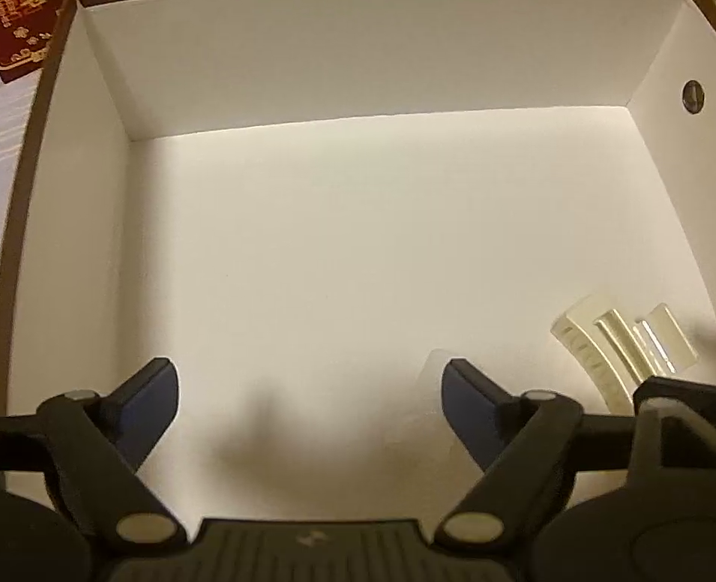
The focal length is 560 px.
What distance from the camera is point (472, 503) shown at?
70mm

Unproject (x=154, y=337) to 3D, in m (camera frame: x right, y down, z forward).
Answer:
(-0.099, 0.024, 0.261)

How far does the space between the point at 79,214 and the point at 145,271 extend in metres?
0.063

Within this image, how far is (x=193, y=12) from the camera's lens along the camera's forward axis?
0.756ft

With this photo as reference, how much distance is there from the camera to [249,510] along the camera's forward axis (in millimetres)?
234

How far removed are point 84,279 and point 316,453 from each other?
0.420 ft

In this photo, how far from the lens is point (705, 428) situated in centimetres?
8.4

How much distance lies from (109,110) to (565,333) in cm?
26.1

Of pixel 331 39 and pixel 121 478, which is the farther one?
pixel 331 39

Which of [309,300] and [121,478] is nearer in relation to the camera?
[121,478]

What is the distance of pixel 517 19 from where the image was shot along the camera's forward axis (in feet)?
0.877

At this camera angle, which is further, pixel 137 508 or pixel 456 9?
pixel 456 9

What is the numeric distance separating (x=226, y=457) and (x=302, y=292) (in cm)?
9.0

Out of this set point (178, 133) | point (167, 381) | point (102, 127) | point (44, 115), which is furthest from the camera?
point (178, 133)

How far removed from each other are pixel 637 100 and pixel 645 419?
0.319m

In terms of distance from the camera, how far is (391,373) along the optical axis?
10.44 inches

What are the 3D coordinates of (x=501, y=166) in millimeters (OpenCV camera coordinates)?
(87, -73, 321)

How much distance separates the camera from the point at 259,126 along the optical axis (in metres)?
0.313

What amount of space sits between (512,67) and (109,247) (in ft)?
0.809

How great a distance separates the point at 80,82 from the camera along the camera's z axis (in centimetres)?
21.8

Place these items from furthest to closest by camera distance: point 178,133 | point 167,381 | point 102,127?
point 178,133, point 102,127, point 167,381

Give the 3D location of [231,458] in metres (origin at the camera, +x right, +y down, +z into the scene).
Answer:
(-0.056, 0.077, 0.242)

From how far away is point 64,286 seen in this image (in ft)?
0.637
